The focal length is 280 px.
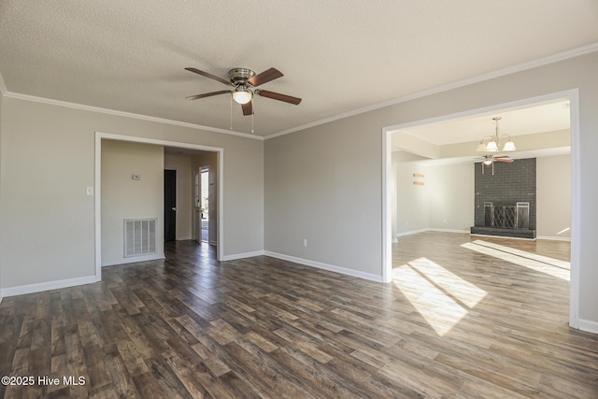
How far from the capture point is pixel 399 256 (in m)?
5.95

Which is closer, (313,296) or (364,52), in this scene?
(364,52)

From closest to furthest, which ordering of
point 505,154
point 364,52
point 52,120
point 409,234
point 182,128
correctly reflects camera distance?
point 364,52 → point 52,120 → point 182,128 → point 505,154 → point 409,234

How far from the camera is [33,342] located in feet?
7.87

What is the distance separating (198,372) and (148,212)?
14.8 feet

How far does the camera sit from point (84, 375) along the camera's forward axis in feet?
6.42

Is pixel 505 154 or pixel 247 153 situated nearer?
pixel 247 153

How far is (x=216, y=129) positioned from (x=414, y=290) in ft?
14.4

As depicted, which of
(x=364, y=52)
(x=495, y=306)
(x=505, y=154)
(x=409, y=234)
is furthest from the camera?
(x=409, y=234)

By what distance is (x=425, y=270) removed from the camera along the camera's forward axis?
4754mm

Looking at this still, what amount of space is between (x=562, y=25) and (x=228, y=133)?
488cm

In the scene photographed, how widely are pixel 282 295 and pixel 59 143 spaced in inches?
147

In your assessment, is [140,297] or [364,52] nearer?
[364,52]

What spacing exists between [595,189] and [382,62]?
223cm

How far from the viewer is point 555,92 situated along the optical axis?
2678 mm

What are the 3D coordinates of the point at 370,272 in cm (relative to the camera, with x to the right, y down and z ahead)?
(108, 110, 423)

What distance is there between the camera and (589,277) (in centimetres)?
254

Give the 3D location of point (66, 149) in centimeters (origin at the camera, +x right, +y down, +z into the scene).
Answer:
(-327, -71, 395)

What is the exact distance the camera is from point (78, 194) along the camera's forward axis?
13.3ft

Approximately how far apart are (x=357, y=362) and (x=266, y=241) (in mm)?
4225

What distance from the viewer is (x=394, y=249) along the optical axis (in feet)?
22.6

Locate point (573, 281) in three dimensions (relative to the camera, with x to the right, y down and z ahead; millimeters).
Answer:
(2565, 769, 2623)

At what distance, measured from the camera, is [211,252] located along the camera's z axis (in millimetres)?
6387
